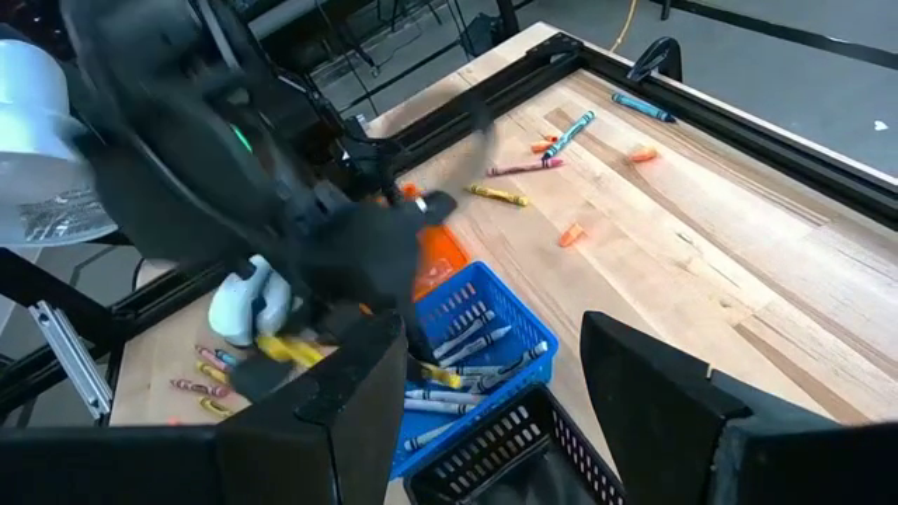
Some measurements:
To place the yellow crayon at <479, 190> at the black basket at <528, 432>, would a person move it down or up in the picture?
Down
In which horizontal direction in the image should the gripper be moved to line up with the black basket at <528, 432>?
Right
To reach where the black basket at <528, 432> sits, must the yellow crayon at <479, 190> move closer to the camera or farther from the camera?
Closer
